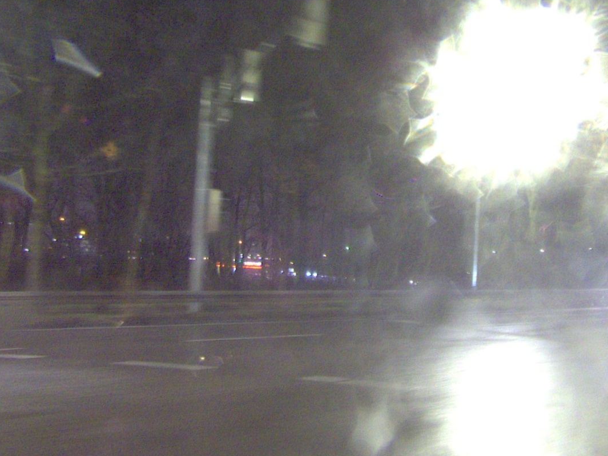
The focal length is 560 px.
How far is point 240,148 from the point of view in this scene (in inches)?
775

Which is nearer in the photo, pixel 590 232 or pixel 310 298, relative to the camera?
pixel 310 298

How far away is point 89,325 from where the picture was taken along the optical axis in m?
13.4

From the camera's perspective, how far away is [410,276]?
24.5 m

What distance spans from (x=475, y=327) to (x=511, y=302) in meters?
8.69

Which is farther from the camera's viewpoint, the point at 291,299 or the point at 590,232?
the point at 590,232

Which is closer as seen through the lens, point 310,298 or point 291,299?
point 291,299

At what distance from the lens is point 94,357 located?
27.0ft

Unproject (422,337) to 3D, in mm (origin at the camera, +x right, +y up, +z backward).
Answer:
(2395, -2118, -11206)

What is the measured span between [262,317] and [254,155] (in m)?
6.68

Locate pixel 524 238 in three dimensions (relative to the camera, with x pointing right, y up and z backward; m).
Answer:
(11.31, -0.50, -28.77)

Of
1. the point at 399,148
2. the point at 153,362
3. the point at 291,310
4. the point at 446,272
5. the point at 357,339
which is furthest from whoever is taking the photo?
the point at 446,272

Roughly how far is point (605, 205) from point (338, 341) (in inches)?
1111

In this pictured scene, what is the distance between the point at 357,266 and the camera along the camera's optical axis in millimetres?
22390

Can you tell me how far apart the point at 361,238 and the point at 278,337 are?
39.4 feet

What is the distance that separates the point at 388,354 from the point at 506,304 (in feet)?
44.2

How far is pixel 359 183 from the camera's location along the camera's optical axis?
72.3ft

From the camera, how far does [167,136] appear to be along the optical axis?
1975cm

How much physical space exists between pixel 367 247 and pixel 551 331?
37.5 feet

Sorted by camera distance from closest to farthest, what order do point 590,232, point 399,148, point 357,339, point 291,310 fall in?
point 357,339 → point 291,310 → point 399,148 → point 590,232

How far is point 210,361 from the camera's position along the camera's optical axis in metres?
8.11

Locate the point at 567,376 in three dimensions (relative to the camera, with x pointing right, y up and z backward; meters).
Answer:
(3.57, -1.94, -7.47)

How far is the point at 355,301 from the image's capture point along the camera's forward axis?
18025 millimetres
